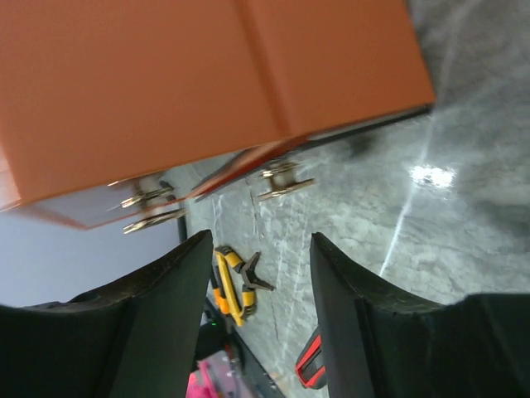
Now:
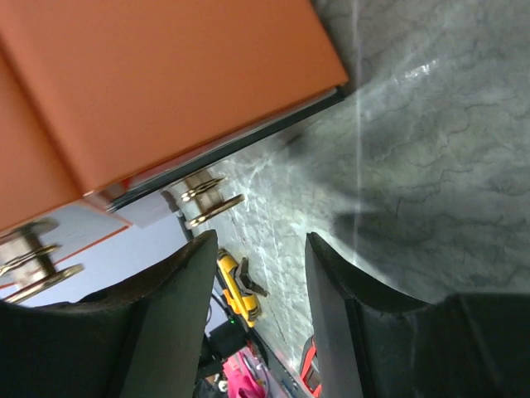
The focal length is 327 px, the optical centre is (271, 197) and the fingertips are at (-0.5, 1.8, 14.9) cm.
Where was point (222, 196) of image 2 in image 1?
[295, 178]
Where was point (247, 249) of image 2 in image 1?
[263, 244]
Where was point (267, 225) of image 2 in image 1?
[300, 218]
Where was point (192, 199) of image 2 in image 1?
[267, 177]
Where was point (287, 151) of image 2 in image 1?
[350, 152]
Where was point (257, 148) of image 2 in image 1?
[316, 149]
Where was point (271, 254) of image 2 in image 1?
[294, 247]
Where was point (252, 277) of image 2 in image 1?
[259, 273]
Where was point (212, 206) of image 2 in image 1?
[284, 185]
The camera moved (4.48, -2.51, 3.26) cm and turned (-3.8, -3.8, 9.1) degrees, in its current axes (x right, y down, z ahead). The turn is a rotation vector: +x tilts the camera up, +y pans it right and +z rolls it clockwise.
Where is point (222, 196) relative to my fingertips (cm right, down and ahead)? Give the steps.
Same point in image 1: (295, 178)
Lens distortion: small
Without the rotation = (295, 178) rotated by (3.8, 3.8, -9.1) degrees = (312, 151)
Shift in x = 312 - 222 = 90 px
Pixels from centre = 312 - 271 = 41 px
Depth = (focal length * move right - pixels from centre * move ahead) / shift = (327 * 4.48 - 41 * 3.26) / 90 = (1464.96 - 133.66) / 90 = 1331.3 / 90 = 14.8 cm
Right of the camera = (x - centre x) * depth / focal length = (222 - 271) * 14.8 / 327 = -2.2 cm
Down from the camera = (y - centre y) * depth / focal length = (196 - 197) * 14.8 / 327 = 0.0 cm
Offset = (right, down, depth) - fingertips = (-2.2, 0.0, 14.8) - (-0.5, 1.8, 14.9) = (-1.7, -1.8, -0.1) cm
Would closing now pinch that exact spot? maybe
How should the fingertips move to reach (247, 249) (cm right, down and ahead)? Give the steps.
Same point in image 1: (263, 244)
Lens distortion: small
Without the rotation = (263, 244) rotated by (3.8, 3.8, -9.1) degrees = (290, 221)
Shift in x = 290 - 247 = 43 px
Pixels from centre = 290 - 271 = 19 px
Depth = (focal length * move right - pixels from centre * move ahead) / shift = (327 * 4.48 - 19 * 3.26) / 43 = (1464.96 - 61.94) / 43 = 1403.02 / 43 = 32.6 cm
Right of the camera = (x - centre x) * depth / focal length = (247 - 271) * 32.6 / 327 = -2.4 cm
Down from the camera = (y - centre y) * depth / focal length = (249 - 197) * 32.6 / 327 = 5.2 cm
Offset = (right, down, depth) - fingertips = (-2.4, 5.2, 32.6) - (-0.5, 1.8, 14.9) = (-1.9, 3.4, 17.7) cm
Would closing now pinch that exact spot? no
